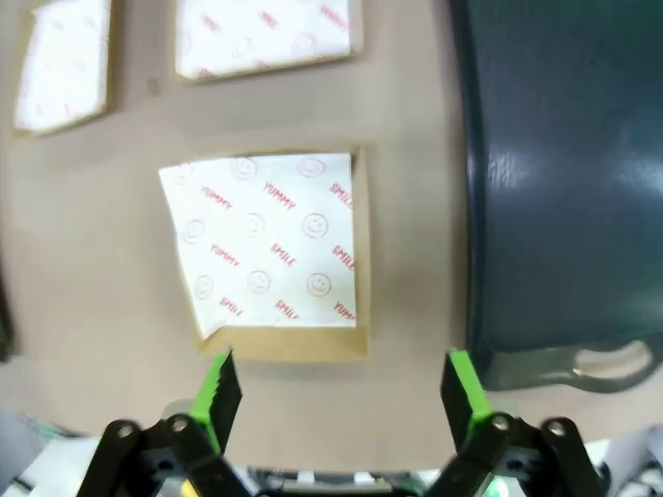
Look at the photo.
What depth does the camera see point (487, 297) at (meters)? Depth: 0.255 meters.
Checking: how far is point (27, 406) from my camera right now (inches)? It's about 14.4 inches away.
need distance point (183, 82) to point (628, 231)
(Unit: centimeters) They're about 36.3 centimeters apart.
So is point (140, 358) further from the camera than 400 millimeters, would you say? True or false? False
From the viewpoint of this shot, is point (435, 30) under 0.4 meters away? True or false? True
